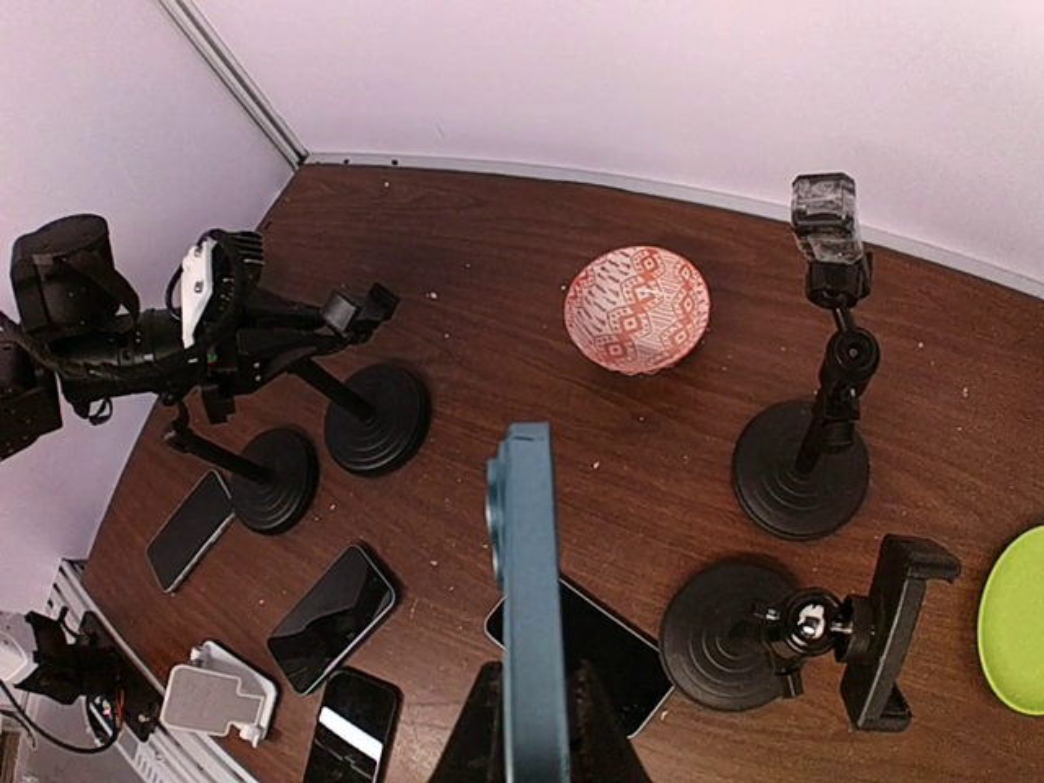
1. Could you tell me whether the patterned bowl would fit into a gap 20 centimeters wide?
yes
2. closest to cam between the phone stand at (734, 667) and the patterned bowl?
the phone stand
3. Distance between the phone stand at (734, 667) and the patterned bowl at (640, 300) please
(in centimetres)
31.3 centimeters
